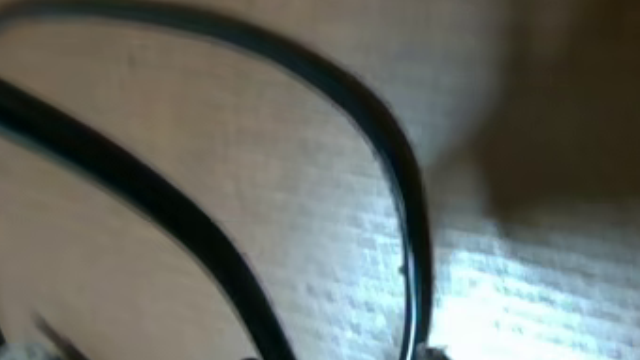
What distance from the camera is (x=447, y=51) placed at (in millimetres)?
111

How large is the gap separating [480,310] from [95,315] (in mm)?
112

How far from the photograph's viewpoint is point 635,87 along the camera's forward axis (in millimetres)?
99

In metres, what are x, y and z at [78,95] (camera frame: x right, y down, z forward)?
(-0.061, -0.021, 0.155)

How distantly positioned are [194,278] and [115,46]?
0.06m

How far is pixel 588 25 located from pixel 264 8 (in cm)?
6.2

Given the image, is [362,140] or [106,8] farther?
[106,8]

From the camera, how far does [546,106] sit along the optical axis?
10.6cm

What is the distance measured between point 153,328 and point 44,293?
4.2cm

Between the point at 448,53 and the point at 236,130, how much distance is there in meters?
0.05

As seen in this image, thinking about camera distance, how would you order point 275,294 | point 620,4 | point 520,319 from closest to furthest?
point 620,4, point 520,319, point 275,294

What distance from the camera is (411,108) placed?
117 millimetres

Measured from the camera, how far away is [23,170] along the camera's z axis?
0.17m

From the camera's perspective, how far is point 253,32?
0.13 meters

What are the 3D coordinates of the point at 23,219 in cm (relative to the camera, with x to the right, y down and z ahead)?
(-8.7, 1.2, 17.9)

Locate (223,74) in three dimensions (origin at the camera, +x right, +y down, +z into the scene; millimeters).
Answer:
(-21, -23, 134)

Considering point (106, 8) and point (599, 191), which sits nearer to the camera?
point (599, 191)

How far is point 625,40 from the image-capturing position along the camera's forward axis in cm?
9.8

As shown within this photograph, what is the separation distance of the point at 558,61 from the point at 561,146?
0.01m

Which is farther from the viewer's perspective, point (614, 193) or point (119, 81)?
point (119, 81)

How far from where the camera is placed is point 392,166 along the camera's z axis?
0.401 feet

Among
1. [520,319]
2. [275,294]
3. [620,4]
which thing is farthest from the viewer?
[275,294]

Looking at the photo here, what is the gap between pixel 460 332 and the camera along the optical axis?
0.410 ft
